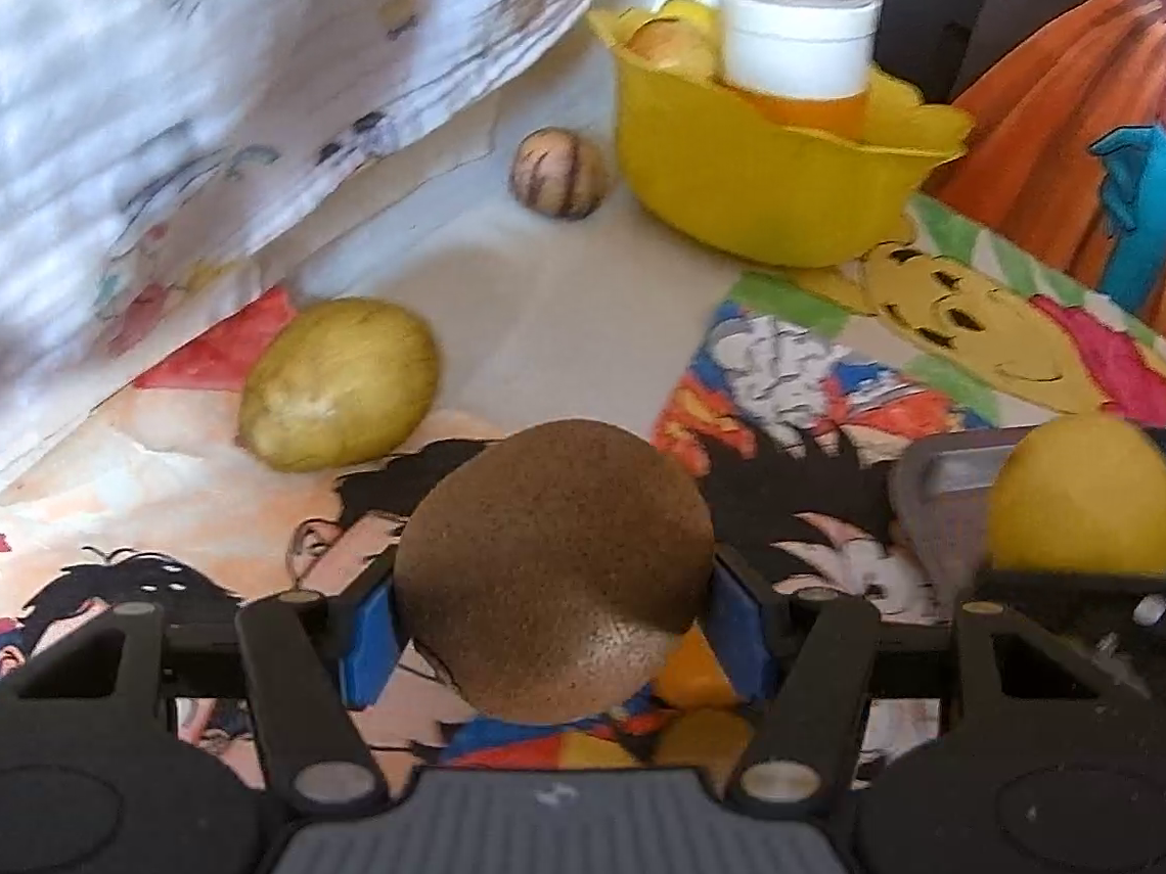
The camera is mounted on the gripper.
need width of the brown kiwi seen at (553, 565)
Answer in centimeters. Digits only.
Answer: 5.5
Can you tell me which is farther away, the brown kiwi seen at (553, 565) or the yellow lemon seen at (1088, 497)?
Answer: yellow lemon
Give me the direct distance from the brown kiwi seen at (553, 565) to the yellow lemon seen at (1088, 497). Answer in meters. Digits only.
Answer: 0.132
